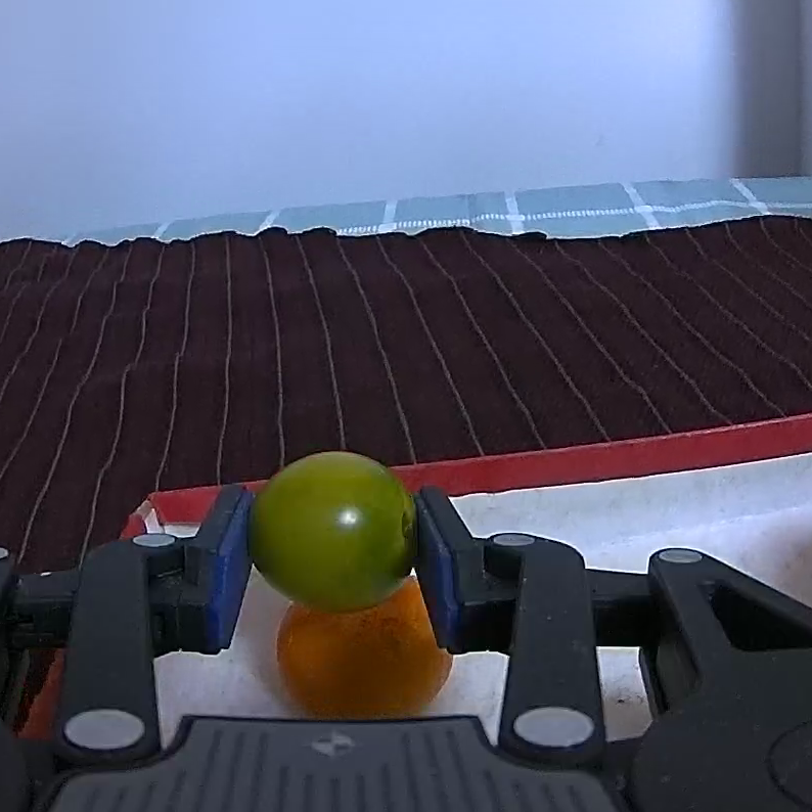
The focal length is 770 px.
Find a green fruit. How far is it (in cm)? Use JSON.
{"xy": [329, 528], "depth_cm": 13.2}
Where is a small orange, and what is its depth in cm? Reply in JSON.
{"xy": [375, 662], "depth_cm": 16.6}
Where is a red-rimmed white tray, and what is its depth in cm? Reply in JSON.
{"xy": [801, 500], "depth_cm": 21.1}
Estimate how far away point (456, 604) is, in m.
0.098
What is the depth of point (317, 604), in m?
0.135
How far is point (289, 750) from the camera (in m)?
0.057
